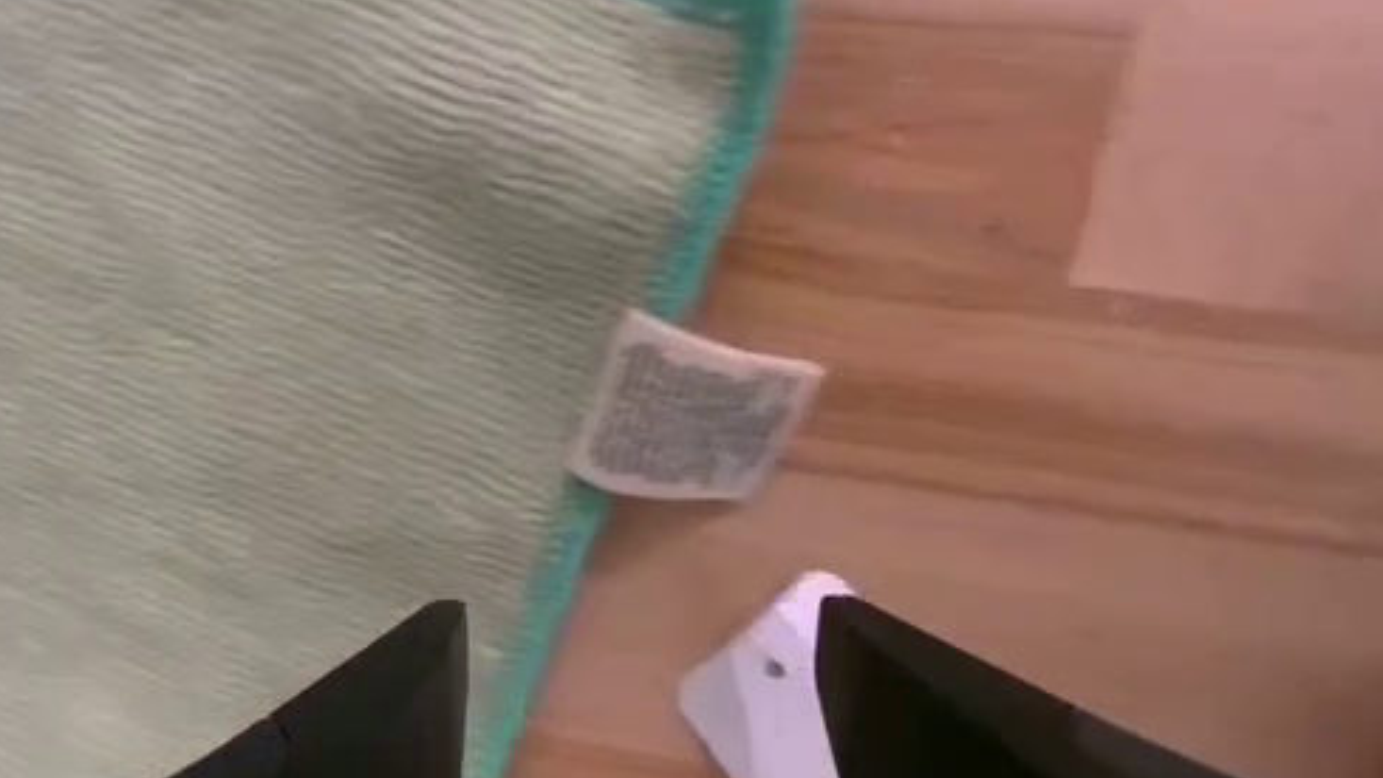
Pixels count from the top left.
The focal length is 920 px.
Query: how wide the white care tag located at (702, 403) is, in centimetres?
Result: 2.9 centimetres.
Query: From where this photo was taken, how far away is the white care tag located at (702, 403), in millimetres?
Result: 137 millimetres.
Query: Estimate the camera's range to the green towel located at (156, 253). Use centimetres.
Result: 14.5 centimetres.
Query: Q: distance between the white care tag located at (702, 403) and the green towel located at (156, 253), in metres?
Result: 0.089 metres.
